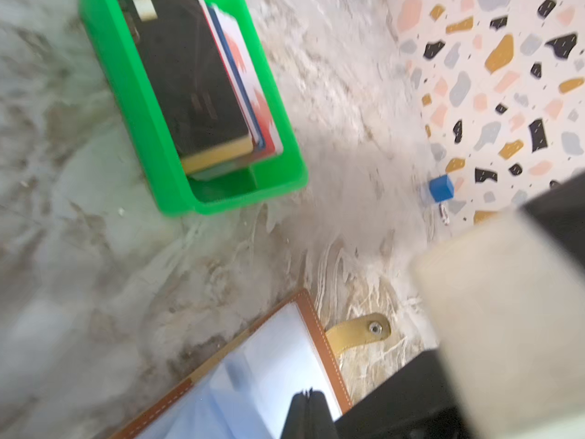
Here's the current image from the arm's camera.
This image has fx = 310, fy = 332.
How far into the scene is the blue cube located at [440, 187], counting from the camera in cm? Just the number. 52.3
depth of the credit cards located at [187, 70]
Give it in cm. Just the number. 17.2
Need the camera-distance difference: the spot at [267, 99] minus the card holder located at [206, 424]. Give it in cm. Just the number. 5.1
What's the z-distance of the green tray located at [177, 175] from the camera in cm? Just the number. 13.9
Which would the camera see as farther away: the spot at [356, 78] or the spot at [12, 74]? spot at [356, 78]
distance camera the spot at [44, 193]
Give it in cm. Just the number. 13.8
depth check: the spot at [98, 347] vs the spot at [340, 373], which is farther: spot at [340, 373]
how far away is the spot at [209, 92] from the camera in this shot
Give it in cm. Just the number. 17.4
